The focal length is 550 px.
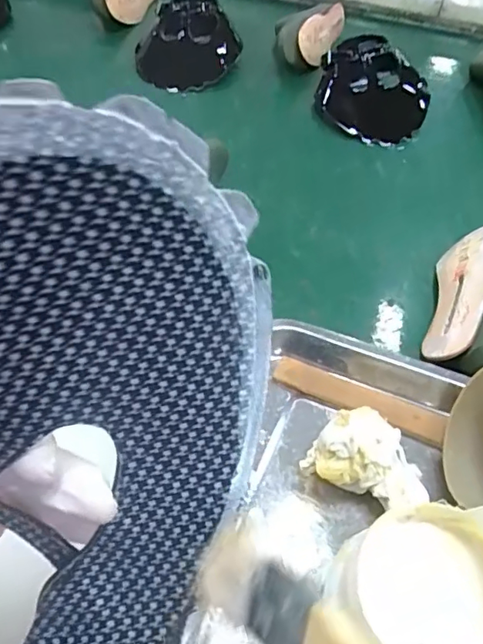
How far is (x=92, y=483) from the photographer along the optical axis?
0.179 metres

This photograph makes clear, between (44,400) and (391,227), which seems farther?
(391,227)

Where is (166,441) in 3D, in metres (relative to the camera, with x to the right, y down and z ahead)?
(-0.025, 0.040, 0.179)

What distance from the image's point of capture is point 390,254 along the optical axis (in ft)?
1.876

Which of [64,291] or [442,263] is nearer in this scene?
[64,291]

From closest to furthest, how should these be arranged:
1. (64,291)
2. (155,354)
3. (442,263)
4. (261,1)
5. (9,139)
(9,139) → (64,291) → (155,354) → (442,263) → (261,1)

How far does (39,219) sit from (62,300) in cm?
2.3

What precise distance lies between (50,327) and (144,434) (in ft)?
0.161

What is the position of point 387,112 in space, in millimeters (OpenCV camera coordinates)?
(189, -270, 719)

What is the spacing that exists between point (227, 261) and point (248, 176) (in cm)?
49.0

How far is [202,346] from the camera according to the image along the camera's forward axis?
169 millimetres

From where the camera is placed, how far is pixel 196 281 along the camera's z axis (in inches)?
6.24

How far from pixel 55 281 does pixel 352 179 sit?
557 millimetres

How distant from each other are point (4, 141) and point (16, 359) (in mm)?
57

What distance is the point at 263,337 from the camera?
0.576 ft

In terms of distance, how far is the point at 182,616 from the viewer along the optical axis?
0.617 ft

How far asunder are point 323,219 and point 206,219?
0.460 m

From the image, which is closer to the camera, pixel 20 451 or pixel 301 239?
pixel 20 451

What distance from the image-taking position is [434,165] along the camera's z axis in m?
0.681

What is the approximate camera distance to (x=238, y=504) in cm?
18.9

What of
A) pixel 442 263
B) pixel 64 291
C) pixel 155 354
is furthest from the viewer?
pixel 442 263

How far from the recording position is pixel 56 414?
16.3cm

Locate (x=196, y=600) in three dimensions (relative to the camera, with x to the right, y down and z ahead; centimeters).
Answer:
(-1.6, 9.9, 18.9)
